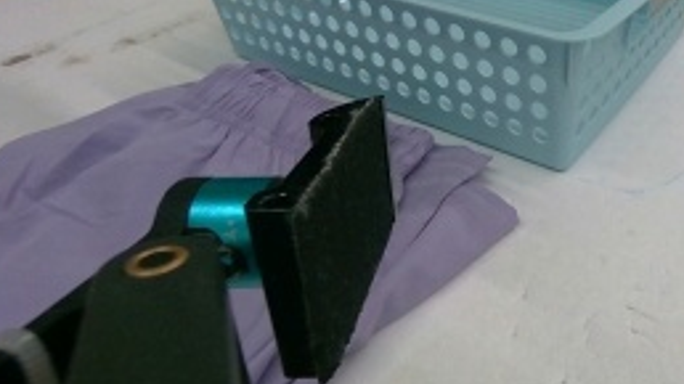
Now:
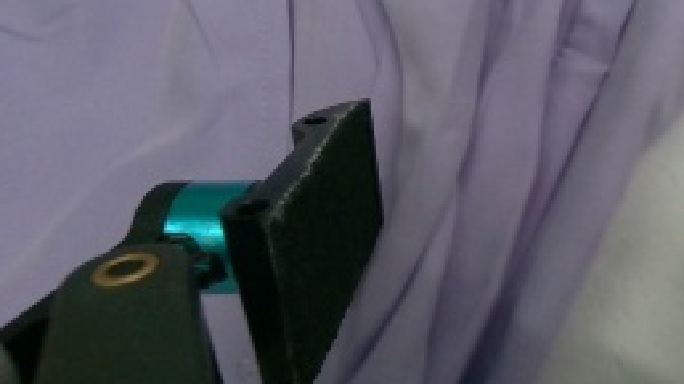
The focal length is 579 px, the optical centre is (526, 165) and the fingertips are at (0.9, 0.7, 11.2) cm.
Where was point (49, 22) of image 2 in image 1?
[105, 217]
